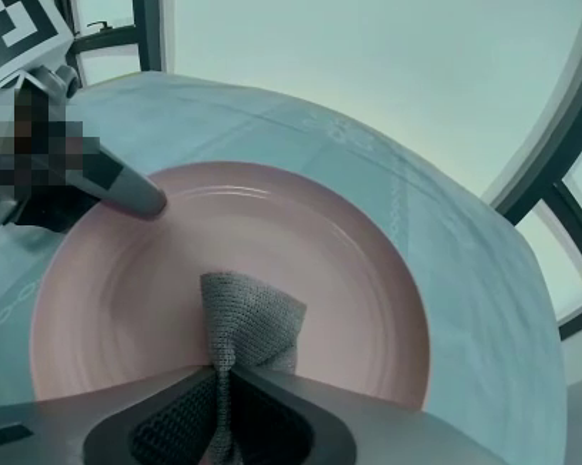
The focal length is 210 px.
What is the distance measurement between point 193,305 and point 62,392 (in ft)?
0.313

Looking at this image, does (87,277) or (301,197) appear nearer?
(87,277)

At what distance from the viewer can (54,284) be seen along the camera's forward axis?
0.248 feet

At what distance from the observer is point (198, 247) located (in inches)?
6.14

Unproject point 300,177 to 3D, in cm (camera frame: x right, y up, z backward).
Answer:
(0.9, 5.0, -20.2)

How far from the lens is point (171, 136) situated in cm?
27.2

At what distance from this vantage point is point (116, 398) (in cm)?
4.4

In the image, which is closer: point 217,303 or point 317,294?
point 217,303

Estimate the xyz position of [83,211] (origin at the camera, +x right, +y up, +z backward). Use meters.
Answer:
(-0.162, 0.023, -0.121)

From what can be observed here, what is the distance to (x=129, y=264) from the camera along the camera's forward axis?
0.123m

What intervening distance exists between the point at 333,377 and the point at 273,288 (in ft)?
0.228

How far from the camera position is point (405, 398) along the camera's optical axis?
4.14 inches

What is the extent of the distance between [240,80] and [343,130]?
2.302 ft

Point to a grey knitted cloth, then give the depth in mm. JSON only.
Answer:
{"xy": [248, 317], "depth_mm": 111}

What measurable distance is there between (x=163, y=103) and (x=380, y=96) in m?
0.725

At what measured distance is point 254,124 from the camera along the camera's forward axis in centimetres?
35.4

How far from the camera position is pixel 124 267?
0.394 ft

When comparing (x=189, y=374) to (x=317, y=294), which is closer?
(x=189, y=374)
